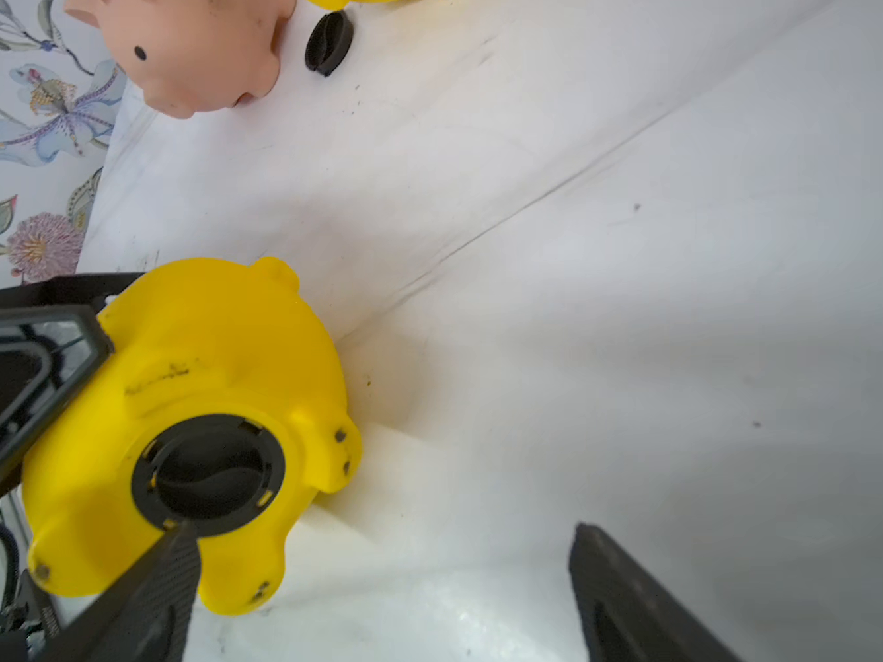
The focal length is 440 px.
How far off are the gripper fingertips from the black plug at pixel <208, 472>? 0.07 meters
